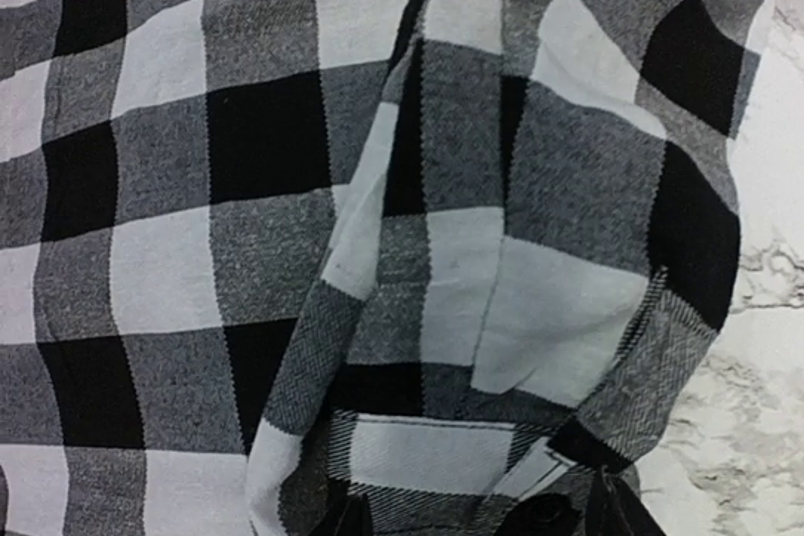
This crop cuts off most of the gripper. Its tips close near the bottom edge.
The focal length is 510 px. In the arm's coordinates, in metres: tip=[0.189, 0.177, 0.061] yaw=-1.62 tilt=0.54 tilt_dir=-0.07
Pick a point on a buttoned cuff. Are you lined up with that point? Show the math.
Buttoned cuff: at (489, 478)
Spot straight below the gripper: (464, 471)
Error right in the picture ≈ 0.006 m
Error up in the picture ≈ -0.003 m
Picture right, in the arm's axes = (cos(yaw), sin(yaw)) = (cos(-1.62), sin(-1.62)) = (-0.049, -0.999)
Picture up, in the arm's axes = (-sin(yaw), cos(yaw)) = (0.999, -0.049)
Move = error right * picture right + error up * picture up = 0.006 * (-0.049, -0.999) + (-0.003) * (0.999, -0.049) = (-0.003, -0.006) m
Target = tip + move = (0.189, 0.177) + (-0.003, -0.006) = (0.186, 0.171) m
Length of the move = sqrt((-0.003)^2 + (-0.006)^2) = 0.007 m
Lined up (within 0.02 m)? 0.007 < 0.02, so yes
